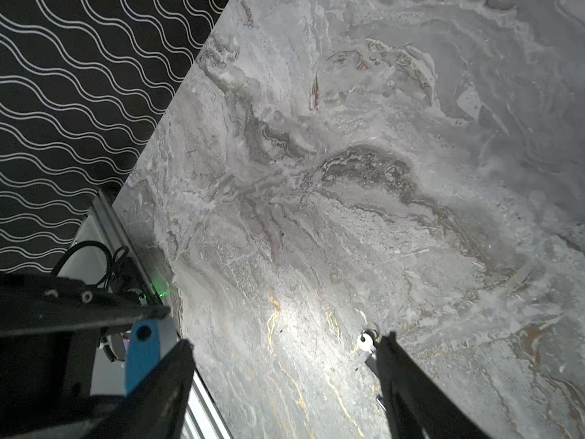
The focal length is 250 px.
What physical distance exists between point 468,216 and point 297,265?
0.196 meters

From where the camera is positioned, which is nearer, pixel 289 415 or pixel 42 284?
pixel 42 284

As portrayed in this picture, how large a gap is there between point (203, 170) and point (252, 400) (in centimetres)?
33.8

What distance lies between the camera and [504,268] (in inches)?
9.36

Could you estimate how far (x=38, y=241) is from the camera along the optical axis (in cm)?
53.5

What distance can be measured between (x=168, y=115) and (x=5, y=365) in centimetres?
47.6

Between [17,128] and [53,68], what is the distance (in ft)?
0.392

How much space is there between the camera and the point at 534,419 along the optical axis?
0.218 m

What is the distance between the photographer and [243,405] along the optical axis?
1.095 ft

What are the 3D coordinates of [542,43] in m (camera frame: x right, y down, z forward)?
(0.246, -0.162, 0.246)

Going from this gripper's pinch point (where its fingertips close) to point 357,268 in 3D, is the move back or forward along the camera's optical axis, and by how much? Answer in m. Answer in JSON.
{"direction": "forward", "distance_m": 0.199}

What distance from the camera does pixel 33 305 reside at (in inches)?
4.52

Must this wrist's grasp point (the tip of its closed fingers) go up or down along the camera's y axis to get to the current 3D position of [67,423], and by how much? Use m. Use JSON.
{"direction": "down", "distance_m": 0.052}

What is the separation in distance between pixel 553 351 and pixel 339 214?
0.711 ft

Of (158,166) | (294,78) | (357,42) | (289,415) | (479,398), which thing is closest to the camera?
(479,398)

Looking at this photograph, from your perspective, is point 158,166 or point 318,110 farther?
point 158,166

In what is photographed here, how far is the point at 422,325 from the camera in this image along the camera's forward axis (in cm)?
26.0

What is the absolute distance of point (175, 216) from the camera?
443 mm

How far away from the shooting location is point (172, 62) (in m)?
0.519

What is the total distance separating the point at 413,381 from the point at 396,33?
1.211 ft

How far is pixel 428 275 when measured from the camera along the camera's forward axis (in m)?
0.263

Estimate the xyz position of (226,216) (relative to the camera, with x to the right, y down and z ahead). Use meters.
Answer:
(-0.107, -0.005, 0.391)

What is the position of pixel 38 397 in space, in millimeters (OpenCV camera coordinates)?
(-142, 93, 134)

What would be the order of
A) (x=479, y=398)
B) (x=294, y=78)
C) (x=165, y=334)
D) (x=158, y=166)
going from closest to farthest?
(x=165, y=334)
(x=479, y=398)
(x=294, y=78)
(x=158, y=166)

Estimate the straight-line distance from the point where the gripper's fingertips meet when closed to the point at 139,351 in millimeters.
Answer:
67

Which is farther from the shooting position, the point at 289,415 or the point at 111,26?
the point at 111,26

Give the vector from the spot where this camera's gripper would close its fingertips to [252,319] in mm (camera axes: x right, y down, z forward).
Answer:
(-54, 83, 251)
